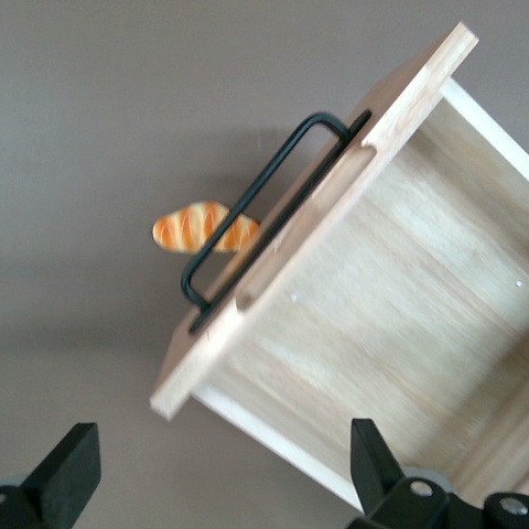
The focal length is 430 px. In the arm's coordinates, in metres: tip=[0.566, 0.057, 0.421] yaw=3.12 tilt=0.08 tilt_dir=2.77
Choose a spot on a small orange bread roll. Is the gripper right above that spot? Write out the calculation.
Small orange bread roll: at (181, 231)
Going straight down, the gripper lands at: (220, 321)
Offset right in the image ~ -0.046 m
Offset up in the image ~ 0.028 m
Image right, in the arm's axes = (cos(yaw), sin(yaw)) = (cos(3.12), sin(3.12)) = (-1.000, 0.022)
Image up, in the arm's axes = (-sin(yaw), cos(yaw)) = (-0.022, -1.000)
Move = offset right * image right + offset up * image up = -0.046 * (-1.000, 0.022) + 0.028 * (-0.022, -1.000) = (0.045, -0.029) m
Target = tip + move = (0.566, 0.057) + (0.045, -0.029) = (0.611, 0.028) m
Distance to move = sqrt(0.045**2 + (-0.029)**2) = 0.054 m
Lined up (within 0.02 m)? 0.054 >= 0.02, so no
